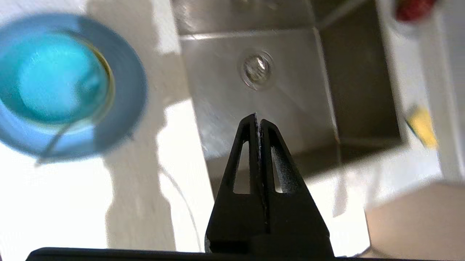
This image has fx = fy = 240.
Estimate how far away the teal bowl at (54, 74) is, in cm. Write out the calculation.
Real span ≈ 12.8 cm
Opposite edges: (54, 32), (54, 125)
Apparent span = 125 - 32 = 93 px
Depth = focal length · real span / apparent span = 240 · 12.8 / 93 = 33.0 cm
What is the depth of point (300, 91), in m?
0.746
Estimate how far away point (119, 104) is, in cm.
34.9
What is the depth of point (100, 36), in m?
0.339
